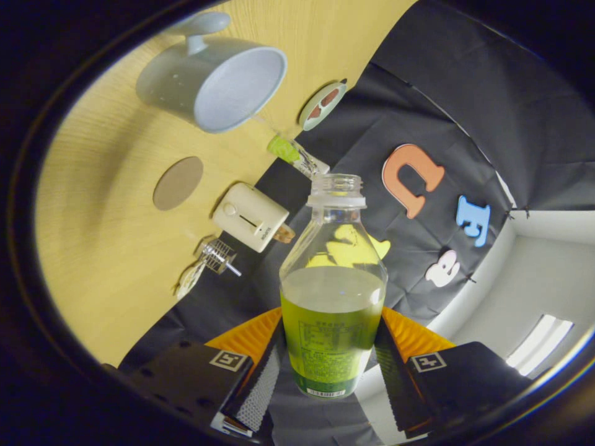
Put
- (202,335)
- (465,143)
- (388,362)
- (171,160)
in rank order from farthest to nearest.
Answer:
1. (202,335)
2. (465,143)
3. (171,160)
4. (388,362)

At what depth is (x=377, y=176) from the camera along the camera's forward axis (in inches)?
28.34

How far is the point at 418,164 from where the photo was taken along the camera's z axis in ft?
2.32

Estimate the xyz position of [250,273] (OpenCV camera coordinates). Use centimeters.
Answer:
(-20.5, 24.1, 80.9)

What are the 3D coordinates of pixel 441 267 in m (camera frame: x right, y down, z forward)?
(0.759, 0.280, 0.839)

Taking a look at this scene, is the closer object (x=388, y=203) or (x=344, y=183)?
(x=344, y=183)

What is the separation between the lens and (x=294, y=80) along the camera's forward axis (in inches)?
12.15

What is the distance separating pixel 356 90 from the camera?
611 millimetres

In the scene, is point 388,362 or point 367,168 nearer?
point 388,362

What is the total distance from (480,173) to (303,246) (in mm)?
1184

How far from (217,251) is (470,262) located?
52.82 inches

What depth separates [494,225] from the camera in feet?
2.63

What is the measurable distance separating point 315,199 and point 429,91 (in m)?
1.00

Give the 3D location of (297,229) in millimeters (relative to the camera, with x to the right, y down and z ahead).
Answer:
(-2, 29, 770)

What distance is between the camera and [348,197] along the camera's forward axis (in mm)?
103

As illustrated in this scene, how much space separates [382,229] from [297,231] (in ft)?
1.17

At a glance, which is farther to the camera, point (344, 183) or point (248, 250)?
point (248, 250)

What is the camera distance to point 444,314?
97.5cm

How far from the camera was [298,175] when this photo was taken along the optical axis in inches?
28.09

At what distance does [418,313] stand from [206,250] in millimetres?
1165

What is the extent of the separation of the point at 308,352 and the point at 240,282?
0.79m

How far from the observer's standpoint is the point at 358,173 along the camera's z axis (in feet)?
2.35

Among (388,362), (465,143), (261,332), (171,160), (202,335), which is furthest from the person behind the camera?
(202,335)
